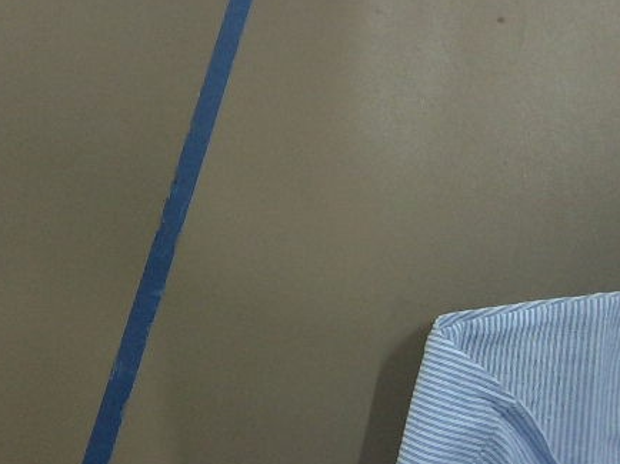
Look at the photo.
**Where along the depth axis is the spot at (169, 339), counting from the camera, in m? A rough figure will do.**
0.27m

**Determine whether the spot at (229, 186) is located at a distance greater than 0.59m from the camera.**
nope

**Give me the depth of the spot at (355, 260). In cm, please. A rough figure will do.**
29cm

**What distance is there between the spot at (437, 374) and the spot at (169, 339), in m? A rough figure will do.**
0.11m

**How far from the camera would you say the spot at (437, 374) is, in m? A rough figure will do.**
0.27m

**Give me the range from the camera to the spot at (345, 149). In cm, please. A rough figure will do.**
30cm

